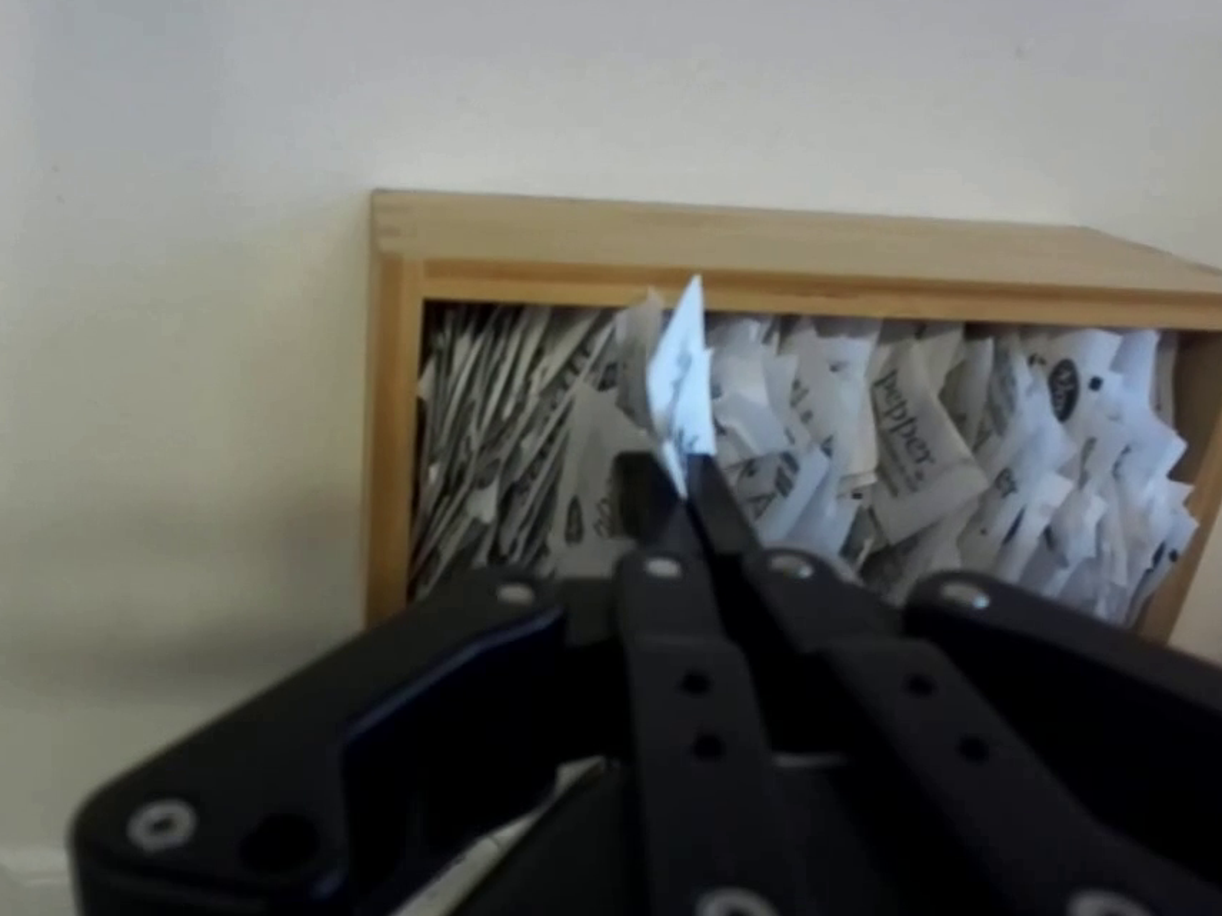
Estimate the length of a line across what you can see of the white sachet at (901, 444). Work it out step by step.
True size ≈ 3.1 cm
Endpoints: (870, 384), (941, 519)
Apparent size = √((941 - 870)² + (519 - 384)²) = 153 px
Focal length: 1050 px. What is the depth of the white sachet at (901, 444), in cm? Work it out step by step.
Depth = focal length · true size / apparent size = 1050 · 3.1 / 153 = 21.3 cm
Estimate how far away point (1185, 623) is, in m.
0.320
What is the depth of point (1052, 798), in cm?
8.0
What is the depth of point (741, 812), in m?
0.079
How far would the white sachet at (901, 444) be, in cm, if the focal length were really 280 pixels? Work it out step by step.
Depth = focal length · true size / apparent size = 280 · 3.1 / 153 = 5.7 cm
